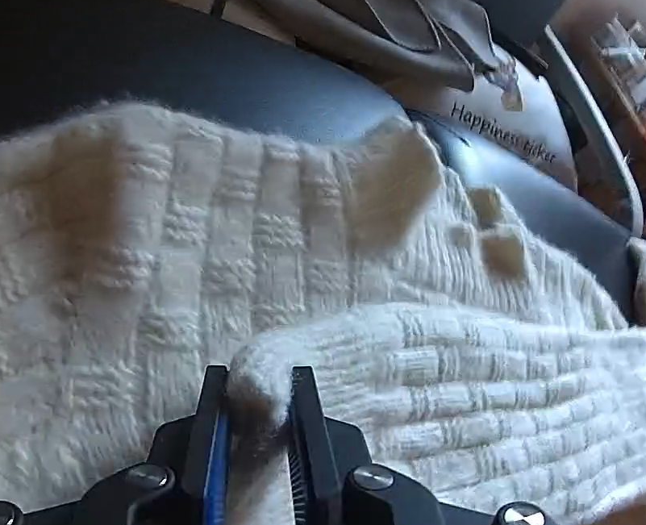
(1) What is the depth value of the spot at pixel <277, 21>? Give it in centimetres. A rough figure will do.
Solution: Roughly 47 cm from the viewpoint.
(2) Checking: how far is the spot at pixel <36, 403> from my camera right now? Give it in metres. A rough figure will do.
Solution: It's about 0.12 m away.
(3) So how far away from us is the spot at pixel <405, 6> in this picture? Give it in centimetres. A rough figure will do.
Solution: I'd say 59 cm.
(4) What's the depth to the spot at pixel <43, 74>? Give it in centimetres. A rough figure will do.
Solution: Depth: 18 cm.
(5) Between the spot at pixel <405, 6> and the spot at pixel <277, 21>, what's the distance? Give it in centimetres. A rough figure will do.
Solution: Around 22 cm.
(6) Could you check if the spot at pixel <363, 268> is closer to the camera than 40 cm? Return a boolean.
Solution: True
